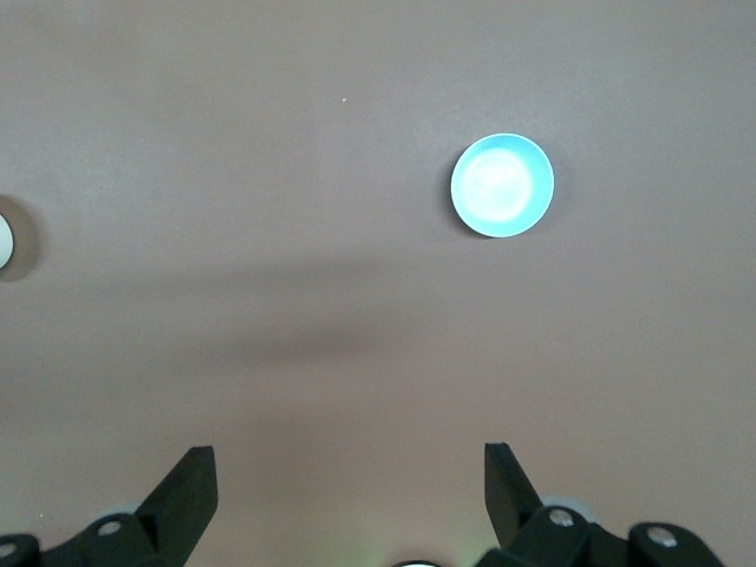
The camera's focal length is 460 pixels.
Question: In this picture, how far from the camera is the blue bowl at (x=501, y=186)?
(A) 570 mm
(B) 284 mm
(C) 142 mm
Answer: A

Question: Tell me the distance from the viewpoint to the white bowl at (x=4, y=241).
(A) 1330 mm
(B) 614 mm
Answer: B

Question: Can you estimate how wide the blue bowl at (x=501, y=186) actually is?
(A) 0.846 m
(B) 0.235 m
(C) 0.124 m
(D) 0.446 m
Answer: C

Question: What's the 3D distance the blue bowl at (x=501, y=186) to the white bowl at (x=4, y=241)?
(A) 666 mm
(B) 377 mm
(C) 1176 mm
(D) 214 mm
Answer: A

